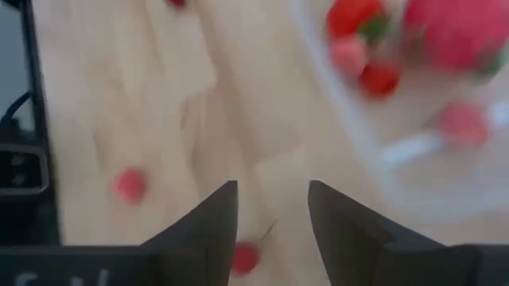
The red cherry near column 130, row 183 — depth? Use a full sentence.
The estimated depth of the red cherry near column 130, row 183 from the camera is 22.1 cm.
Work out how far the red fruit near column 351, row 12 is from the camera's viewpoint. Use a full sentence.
The camera is separated from the red fruit near column 351, row 12 by 16.3 cm.
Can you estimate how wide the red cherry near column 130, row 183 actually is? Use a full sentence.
The span of the red cherry near column 130, row 183 from edge to edge is 2.6 cm.
